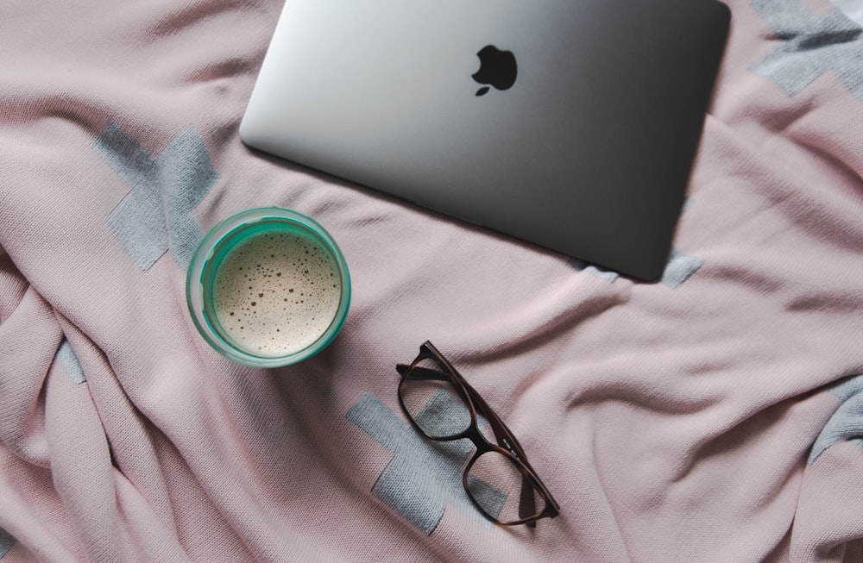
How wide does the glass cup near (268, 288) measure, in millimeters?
93
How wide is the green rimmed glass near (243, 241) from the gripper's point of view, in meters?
0.092
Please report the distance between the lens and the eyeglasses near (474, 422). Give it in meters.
0.474
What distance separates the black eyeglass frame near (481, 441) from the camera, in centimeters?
47.5
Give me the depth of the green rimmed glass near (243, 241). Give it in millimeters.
458
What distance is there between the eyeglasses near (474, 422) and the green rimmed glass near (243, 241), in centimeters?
17.5
